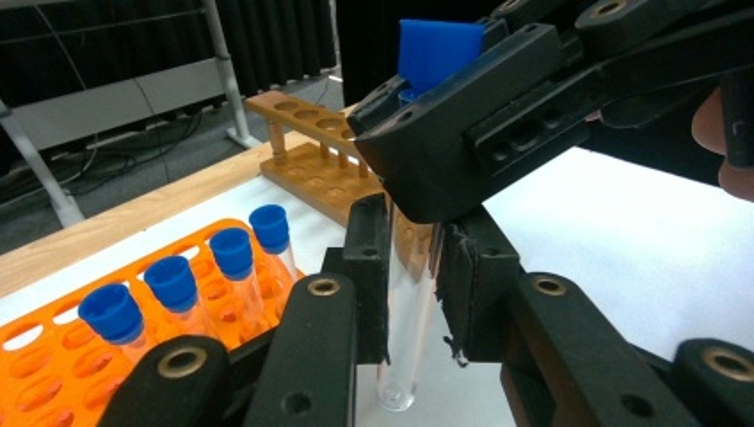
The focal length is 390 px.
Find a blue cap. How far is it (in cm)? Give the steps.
Pixel: (109, 308)
Edge pixels: (92, 291), (137, 337)
Span in pixels = √((137 - 92)² + (337 - 291)²) = 64 px
True span ≈ 2.3 cm
Distance = focal length · true span / span in pixels = 390 · 2.3 / 64 = 14.0 cm
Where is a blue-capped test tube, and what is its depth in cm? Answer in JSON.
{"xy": [168, 276], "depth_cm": 14.6}
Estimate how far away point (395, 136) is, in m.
0.072
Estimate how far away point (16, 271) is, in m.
0.344
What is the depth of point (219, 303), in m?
0.220
